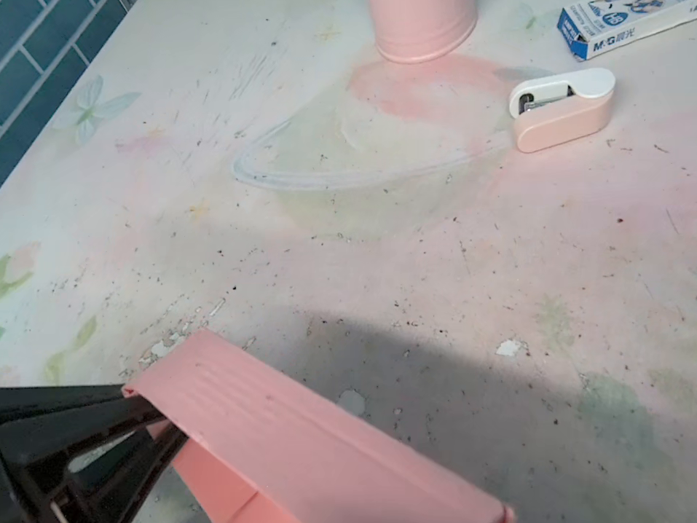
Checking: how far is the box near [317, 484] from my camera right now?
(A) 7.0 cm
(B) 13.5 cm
(B) 13.5 cm
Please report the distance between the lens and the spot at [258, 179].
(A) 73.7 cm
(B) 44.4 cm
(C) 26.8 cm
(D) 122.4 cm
(B) 44.4 cm
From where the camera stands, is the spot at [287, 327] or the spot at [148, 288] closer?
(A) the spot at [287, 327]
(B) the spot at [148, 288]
(A) the spot at [287, 327]
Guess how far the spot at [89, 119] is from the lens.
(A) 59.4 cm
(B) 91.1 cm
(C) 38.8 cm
(A) 59.4 cm
